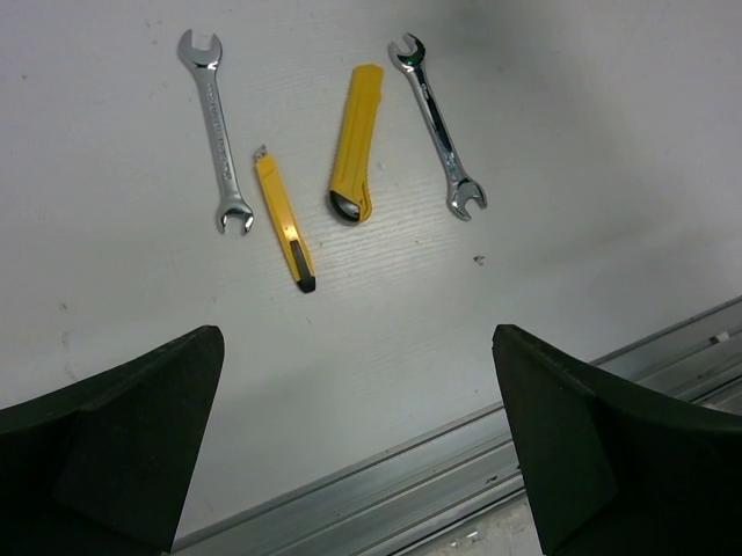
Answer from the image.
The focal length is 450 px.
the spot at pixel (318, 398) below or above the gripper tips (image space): Below.
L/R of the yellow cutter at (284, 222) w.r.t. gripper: Left.
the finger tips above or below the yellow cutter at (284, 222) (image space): Below.
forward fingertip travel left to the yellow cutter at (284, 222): 153 mm.
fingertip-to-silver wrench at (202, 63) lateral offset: 114 mm to the left.
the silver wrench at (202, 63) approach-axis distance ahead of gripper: 238 mm.
